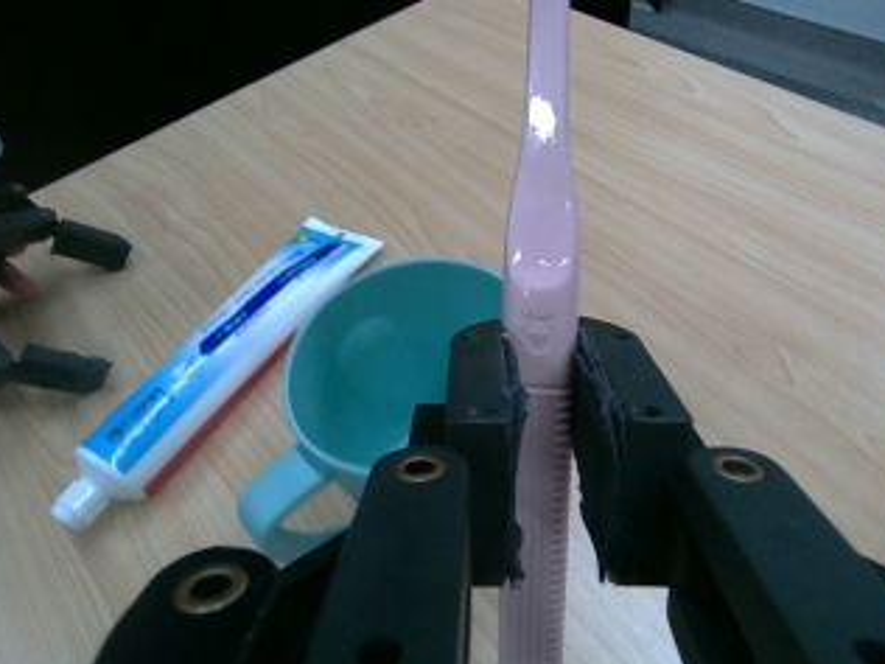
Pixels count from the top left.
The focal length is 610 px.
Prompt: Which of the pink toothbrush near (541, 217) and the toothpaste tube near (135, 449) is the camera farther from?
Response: the toothpaste tube

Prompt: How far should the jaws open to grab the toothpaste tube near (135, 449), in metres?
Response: 0.036m

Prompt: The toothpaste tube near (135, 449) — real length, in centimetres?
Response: 20.8cm

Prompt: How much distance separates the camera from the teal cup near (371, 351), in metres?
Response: 0.242m

